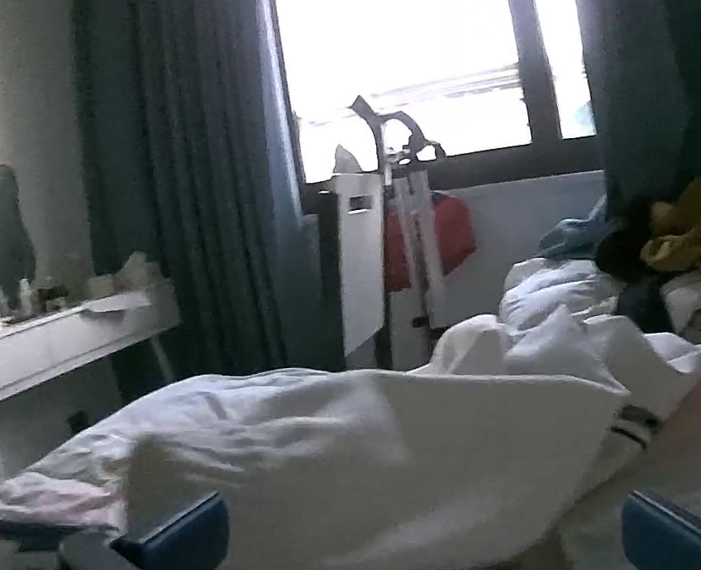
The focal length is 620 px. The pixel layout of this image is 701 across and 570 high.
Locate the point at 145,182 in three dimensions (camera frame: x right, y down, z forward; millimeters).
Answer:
(-760, -390, 2185)

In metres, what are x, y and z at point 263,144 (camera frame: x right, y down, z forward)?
(-0.284, -0.453, 1.940)

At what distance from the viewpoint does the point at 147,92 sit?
212.6 centimetres

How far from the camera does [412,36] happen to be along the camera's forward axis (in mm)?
1971

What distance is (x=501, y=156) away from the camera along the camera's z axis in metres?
1.803

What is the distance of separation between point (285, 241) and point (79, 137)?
1093 mm

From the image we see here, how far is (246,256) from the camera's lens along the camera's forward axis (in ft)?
6.419

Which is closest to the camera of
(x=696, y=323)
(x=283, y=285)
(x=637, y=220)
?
(x=696, y=323)

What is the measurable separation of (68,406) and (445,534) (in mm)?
1953

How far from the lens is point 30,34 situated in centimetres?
214.8

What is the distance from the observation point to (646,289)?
3.555 ft

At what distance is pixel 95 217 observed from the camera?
228.6 cm

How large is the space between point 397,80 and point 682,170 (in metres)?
1.014

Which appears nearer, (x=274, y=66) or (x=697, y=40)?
(x=697, y=40)

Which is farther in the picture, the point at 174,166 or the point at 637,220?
the point at 174,166

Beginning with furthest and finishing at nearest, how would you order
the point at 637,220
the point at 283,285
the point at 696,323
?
the point at 283,285
the point at 637,220
the point at 696,323

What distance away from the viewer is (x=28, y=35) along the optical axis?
213.2 centimetres

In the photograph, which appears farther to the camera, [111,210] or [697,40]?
[111,210]

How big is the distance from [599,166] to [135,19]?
70.94 inches

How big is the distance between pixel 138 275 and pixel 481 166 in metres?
1.143

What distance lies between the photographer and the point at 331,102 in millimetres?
2107

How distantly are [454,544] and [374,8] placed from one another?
79.34 inches

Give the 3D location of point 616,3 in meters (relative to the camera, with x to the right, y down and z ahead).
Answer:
(0.643, -0.740, 1.353)
